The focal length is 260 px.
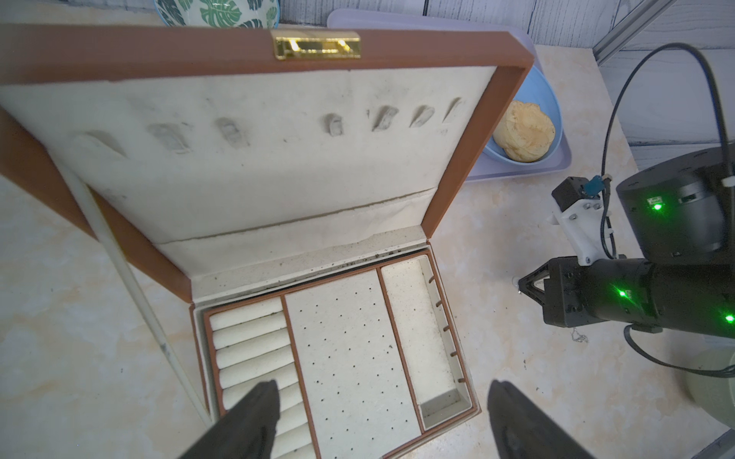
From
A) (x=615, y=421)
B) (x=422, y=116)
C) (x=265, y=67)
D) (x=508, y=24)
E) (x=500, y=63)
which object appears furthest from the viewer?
(x=508, y=24)

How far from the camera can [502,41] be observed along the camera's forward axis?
0.442ft

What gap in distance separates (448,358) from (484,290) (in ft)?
0.418

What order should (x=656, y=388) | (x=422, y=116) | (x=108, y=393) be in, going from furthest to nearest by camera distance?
(x=656, y=388) → (x=108, y=393) → (x=422, y=116)

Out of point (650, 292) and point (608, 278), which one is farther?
point (608, 278)

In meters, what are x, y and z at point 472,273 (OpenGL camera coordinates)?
(0.131, -0.039, -0.351)

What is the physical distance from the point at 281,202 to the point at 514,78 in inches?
6.29

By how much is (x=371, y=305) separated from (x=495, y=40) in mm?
201

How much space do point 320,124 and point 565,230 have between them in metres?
0.271

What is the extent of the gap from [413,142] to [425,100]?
0.030 meters

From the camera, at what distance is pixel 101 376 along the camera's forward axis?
22.8 cm

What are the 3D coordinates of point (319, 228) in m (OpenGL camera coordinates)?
(-0.048, 0.011, -0.217)

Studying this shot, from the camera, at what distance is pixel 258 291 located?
221 millimetres

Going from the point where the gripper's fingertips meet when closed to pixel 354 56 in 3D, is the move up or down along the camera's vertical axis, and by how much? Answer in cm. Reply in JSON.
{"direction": "up", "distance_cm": 12.2}

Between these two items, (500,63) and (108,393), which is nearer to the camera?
(500,63)

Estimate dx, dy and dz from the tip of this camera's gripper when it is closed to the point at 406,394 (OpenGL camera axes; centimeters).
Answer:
(2.7, -7.9, -14.0)

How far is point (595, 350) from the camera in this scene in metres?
0.382

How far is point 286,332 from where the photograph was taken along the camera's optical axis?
8.61 inches

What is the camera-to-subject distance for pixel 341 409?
21.5 cm

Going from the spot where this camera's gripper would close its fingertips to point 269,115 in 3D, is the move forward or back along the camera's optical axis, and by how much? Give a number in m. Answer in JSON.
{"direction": "forward", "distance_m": 0.030}

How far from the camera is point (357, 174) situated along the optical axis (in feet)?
0.604

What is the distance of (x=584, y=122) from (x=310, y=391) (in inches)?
24.88

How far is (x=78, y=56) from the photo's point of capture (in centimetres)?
8.3

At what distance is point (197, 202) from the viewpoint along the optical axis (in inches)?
6.07

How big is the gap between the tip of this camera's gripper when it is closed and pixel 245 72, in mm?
122

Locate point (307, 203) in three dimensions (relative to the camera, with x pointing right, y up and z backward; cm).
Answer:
(-5.1, 2.7, -19.1)

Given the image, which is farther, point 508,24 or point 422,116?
point 508,24
